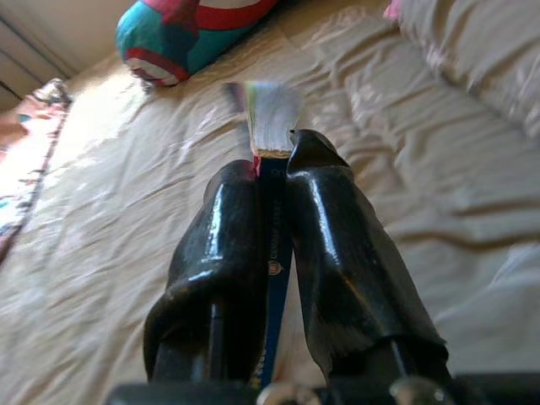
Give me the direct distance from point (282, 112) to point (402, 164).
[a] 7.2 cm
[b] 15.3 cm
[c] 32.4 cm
[c] 32.4 cm

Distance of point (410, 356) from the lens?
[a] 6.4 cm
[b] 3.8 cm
[a] 6.4 cm

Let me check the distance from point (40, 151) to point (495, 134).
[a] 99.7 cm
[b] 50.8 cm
[a] 99.7 cm

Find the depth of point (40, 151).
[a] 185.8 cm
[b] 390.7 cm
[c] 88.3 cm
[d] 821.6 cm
[c] 88.3 cm

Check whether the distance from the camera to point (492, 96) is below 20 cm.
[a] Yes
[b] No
[b] No

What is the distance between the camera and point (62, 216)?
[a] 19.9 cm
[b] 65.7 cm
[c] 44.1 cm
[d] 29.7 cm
[b] 65.7 cm

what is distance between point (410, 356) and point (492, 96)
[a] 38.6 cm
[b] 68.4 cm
[a] 38.6 cm

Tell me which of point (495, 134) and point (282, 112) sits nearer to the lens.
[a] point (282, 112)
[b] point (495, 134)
[a] point (282, 112)

